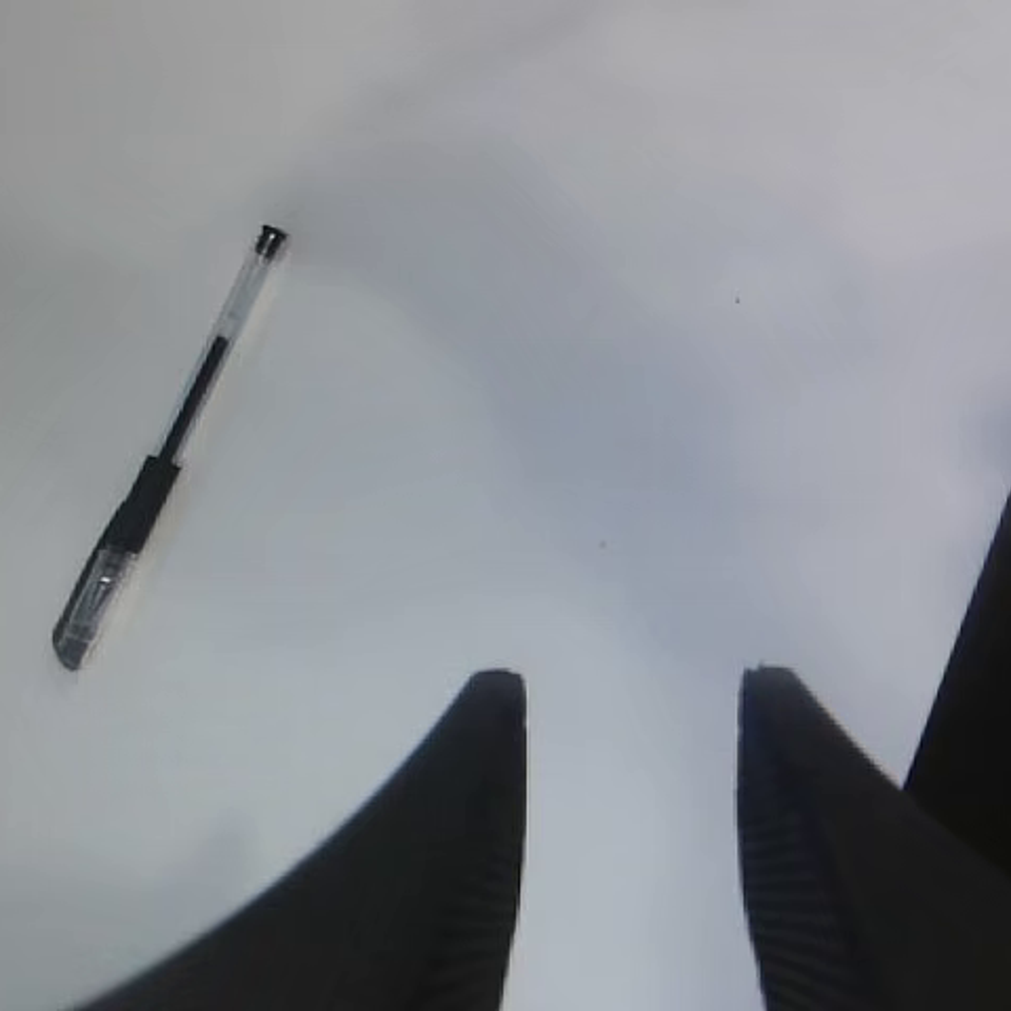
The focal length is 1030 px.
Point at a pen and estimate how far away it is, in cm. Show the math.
Location: (123, 538)
Endpoints: (61, 660), (280, 230)
Size in the image = √((280 - 61)² + (660 - 230)²) = 483 px
Actual size ≈ 14.9 cm
Depth = focal length · actual size / size in the image = 1030 · 14.9 / 483 = 31.8 cm
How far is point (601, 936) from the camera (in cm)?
30.3
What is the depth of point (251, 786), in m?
0.312
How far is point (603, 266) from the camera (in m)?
0.338
